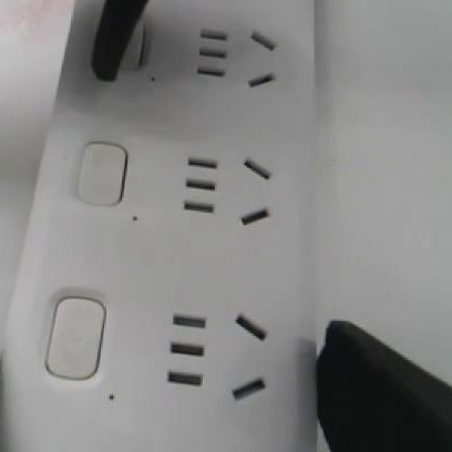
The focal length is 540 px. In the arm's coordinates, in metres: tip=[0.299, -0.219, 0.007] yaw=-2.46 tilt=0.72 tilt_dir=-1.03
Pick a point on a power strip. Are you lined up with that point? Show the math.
Power strip: pixel (166, 267)
Where the gripper would land if lowered vertically: (160, 386)
Offset right in the picture ≈ 0.000 m
Offset up in the picture ≈ 0.024 m
Picture right, in the arm's axes = (cos(yaw), sin(yaw)) = (cos(-2.46), sin(-2.46)) = (-0.777, -0.630)
Picture up, in the arm's axes = (-sin(yaw), cos(yaw)) = (0.630, -0.777)
Move = offset right · picture right + offset up · picture up = 0.000 · (-0.777, -0.630) + 0.024 · (0.630, -0.777) = (0.015, -0.019) m
Target = tip + move = (0.299, -0.219) + (0.015, -0.019) = (0.314, -0.238) m
Length of the move = √(0.015² + (-0.019)²) = 0.024 m
Lined up (within 0.02 m)? 0.024 ≥ 0.02, so no
